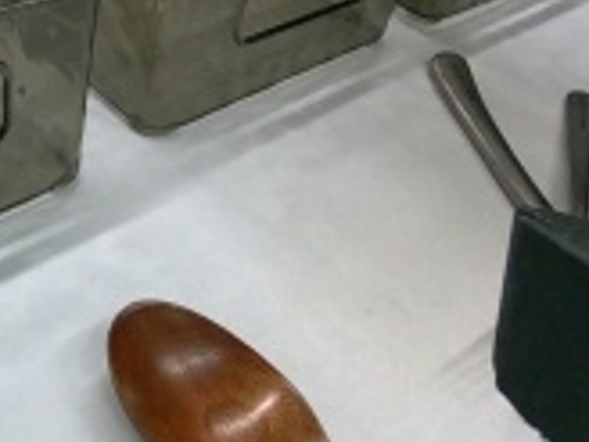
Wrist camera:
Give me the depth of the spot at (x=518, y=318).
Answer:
10.2 cm
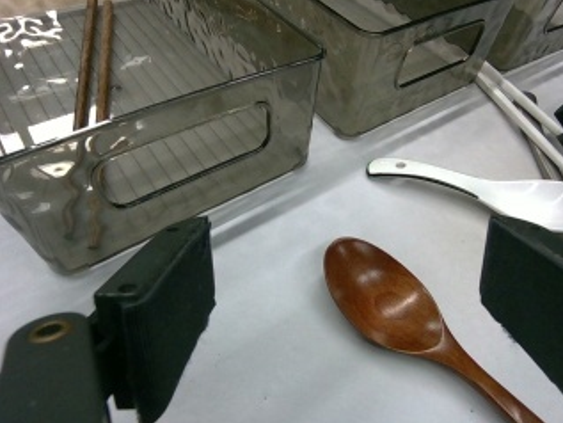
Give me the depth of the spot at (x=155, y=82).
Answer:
28.9 cm
